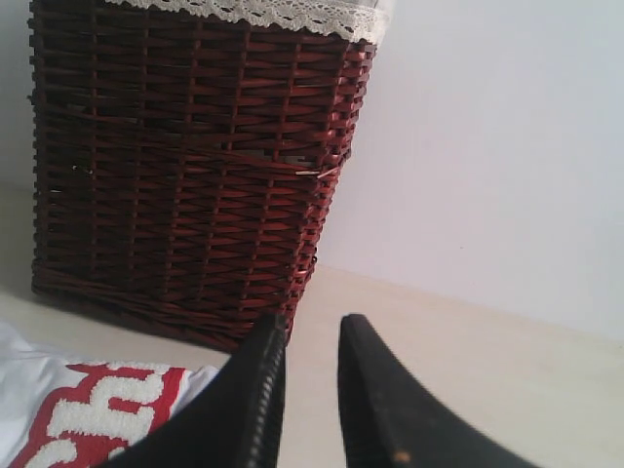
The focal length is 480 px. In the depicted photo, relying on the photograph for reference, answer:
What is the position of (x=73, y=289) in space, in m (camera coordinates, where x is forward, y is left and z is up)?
(0.487, 0.238, -0.075)

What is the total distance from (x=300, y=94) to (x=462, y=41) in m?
0.29

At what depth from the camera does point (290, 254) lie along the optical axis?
445 millimetres

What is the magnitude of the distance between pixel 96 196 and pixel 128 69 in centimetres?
12.4

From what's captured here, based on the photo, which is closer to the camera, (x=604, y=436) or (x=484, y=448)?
(x=484, y=448)

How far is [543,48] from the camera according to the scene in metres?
0.56

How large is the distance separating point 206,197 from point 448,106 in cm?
33.7

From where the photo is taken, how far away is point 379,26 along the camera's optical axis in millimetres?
388

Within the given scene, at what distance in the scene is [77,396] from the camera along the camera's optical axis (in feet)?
1.15

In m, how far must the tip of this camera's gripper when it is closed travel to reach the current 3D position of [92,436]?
0.29

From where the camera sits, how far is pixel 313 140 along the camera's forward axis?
0.40 meters

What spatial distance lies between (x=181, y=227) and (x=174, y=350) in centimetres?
12.2

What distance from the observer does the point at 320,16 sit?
35.7cm

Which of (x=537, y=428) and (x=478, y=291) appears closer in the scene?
(x=537, y=428)

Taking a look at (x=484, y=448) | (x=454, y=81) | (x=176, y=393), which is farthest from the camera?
(x=454, y=81)

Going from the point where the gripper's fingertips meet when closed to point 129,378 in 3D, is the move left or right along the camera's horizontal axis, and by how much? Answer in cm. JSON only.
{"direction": "left", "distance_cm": 13.6}

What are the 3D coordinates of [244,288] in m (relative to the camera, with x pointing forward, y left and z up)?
(0.458, 0.063, -0.070)

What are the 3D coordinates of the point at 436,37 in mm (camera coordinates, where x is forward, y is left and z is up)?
(576, -150, 211)

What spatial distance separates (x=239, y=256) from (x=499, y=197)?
14.32 inches

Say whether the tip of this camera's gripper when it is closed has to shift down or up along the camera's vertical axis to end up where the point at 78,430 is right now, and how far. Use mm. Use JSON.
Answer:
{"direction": "down", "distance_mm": 117}

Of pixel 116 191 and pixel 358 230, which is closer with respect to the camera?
pixel 116 191

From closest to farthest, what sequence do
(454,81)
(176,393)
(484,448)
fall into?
(484,448) < (176,393) < (454,81)

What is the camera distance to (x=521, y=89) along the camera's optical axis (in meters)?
0.58

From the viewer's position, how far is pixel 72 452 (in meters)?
0.32

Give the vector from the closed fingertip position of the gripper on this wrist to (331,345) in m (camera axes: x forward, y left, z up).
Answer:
(0.396, -0.023, -0.108)

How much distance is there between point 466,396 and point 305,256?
0.706 ft

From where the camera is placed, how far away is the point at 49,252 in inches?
18.99
